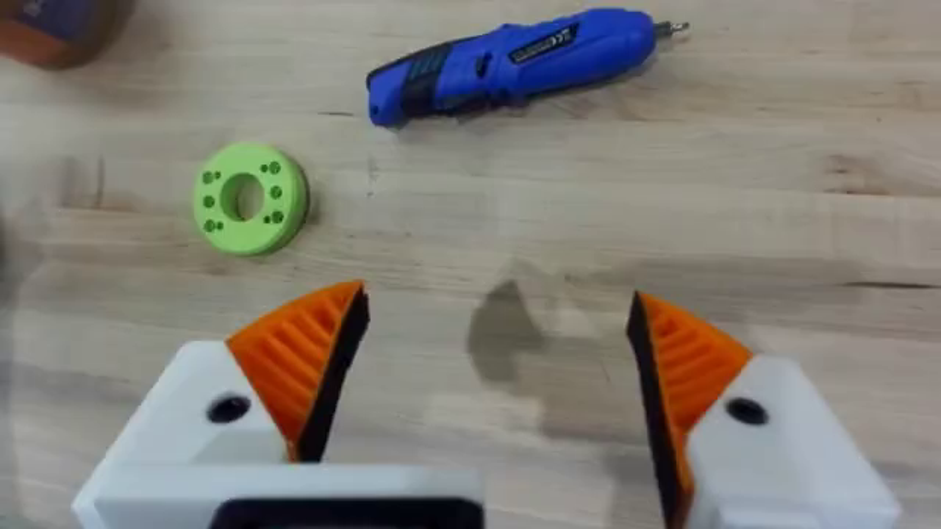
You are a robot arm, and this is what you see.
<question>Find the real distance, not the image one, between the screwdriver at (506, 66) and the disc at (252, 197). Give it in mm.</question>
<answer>227 mm</answer>
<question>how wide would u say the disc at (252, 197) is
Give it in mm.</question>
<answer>91 mm</answer>
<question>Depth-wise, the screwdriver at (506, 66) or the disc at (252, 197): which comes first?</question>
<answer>the screwdriver</answer>
